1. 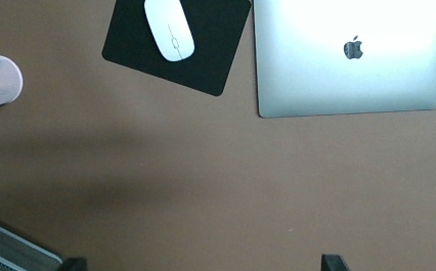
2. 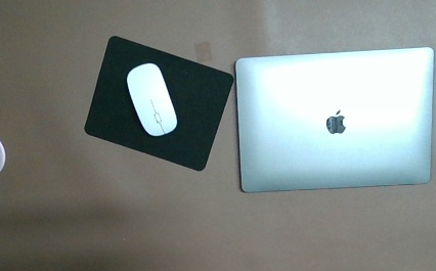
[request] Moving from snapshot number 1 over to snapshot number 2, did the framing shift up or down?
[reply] up
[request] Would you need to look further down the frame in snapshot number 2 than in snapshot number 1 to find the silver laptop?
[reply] yes
